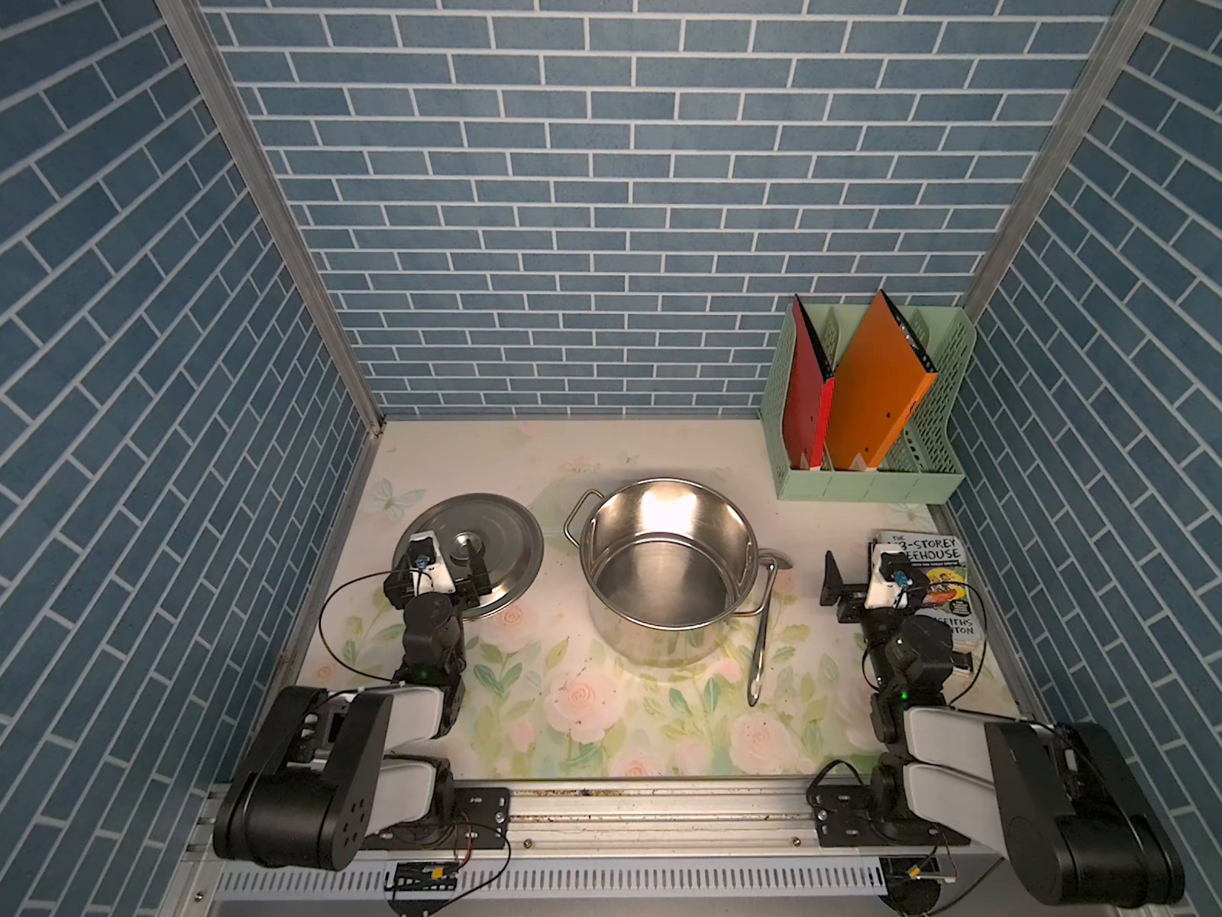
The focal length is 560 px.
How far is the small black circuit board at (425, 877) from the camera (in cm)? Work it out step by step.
Edge pixels: (394, 877), (456, 877)
Physical size ≈ 8.1 cm
Apparent size = 456 − 394 = 62 px
Distance = focal length × physical size / apparent size = 560 × 8.1 / 62 = 73.2 cm
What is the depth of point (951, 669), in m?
0.640
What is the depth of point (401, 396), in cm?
121.9
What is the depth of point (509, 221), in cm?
92.8
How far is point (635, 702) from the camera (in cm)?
84.9
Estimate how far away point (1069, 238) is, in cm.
83.7
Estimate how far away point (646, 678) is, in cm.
87.6
